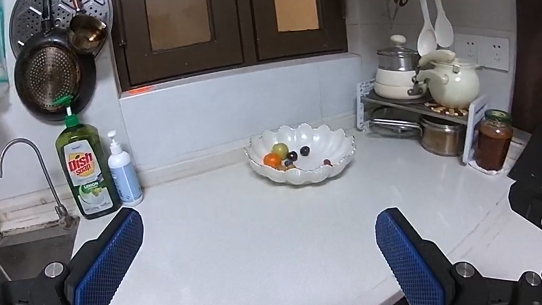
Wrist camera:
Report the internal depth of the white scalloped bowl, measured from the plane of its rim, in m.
0.06 metres.
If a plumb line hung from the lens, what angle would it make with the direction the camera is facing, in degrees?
66 deg.
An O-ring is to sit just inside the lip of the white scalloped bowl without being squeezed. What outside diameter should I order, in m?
0.27 metres.
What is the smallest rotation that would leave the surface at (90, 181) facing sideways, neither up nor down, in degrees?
1 deg.
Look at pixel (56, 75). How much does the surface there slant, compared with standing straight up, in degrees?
0 deg.
